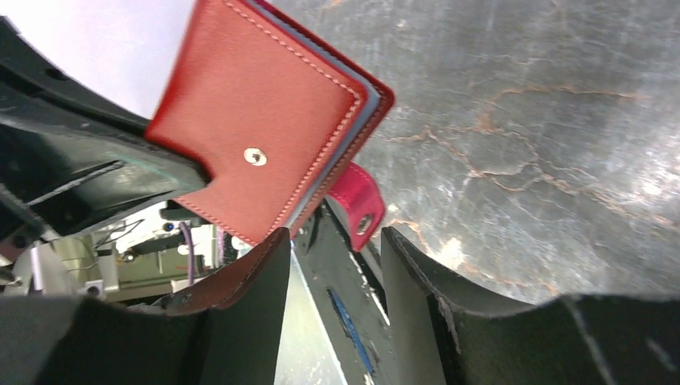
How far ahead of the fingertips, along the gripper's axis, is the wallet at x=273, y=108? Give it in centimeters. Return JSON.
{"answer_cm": 2.7}
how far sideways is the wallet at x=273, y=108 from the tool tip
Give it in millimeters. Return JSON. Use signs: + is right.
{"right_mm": -24}
